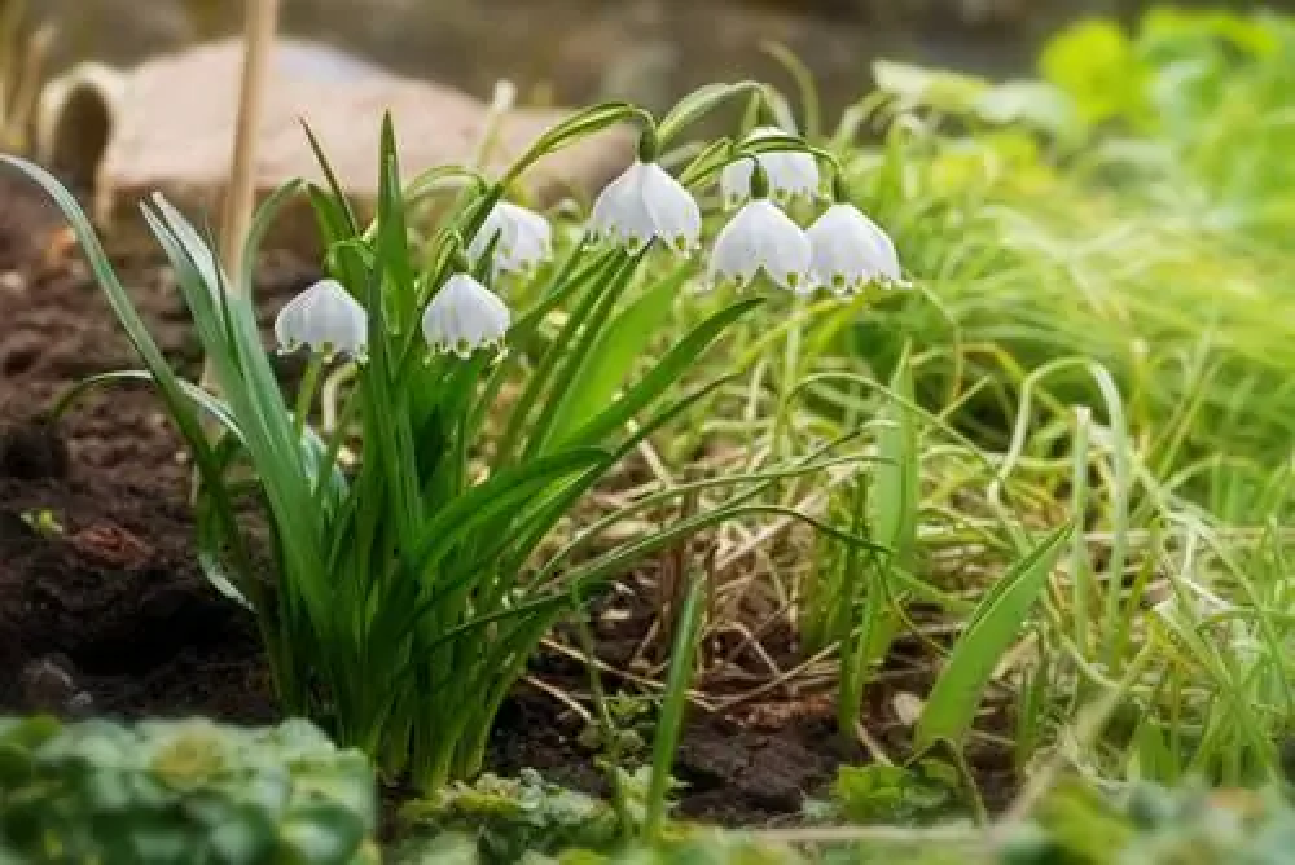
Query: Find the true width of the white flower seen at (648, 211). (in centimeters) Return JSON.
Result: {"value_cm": 2.3}
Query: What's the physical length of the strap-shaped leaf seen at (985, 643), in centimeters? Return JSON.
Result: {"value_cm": 6.4}
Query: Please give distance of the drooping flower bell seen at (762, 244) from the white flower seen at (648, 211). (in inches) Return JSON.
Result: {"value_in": 1.0}
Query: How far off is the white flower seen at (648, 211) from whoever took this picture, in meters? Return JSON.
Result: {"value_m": 0.690}
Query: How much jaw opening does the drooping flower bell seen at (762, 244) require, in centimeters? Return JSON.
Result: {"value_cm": 2.1}
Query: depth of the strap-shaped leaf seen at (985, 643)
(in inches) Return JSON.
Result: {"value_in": 30.1}
